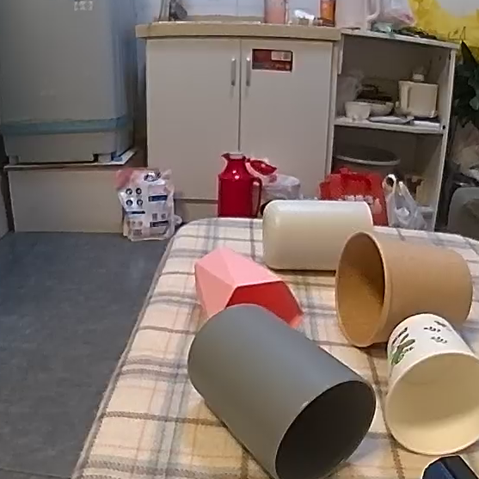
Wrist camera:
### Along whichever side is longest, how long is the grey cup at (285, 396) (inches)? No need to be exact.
roughly 5 inches

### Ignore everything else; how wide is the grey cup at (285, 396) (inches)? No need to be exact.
roughly 3 inches

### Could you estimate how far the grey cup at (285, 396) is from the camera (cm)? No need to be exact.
roughly 26 centimetres

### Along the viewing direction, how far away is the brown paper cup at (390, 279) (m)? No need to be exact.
roughly 0.36 metres

